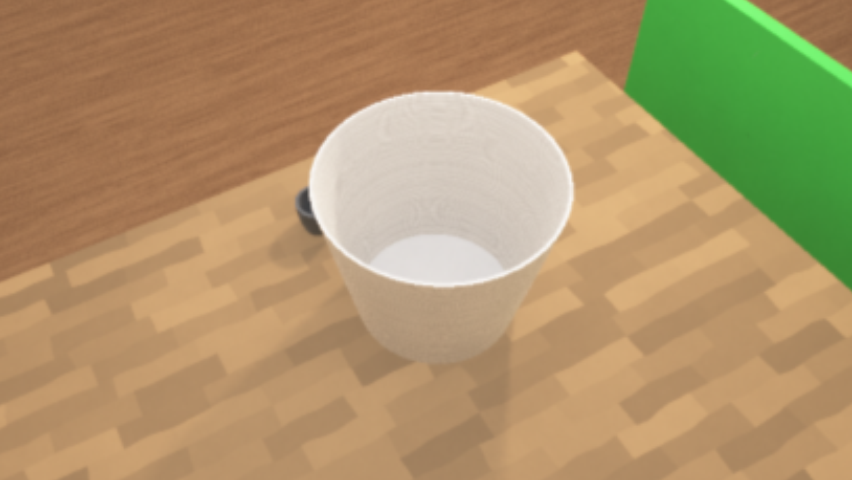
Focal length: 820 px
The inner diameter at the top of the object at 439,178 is 0.234 m.
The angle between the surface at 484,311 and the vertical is 11 degrees.
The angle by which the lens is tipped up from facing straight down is 38 degrees.
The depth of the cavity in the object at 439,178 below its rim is 0.183 m.
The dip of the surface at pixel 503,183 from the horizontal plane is 79 degrees.
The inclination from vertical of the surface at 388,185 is 11 degrees.
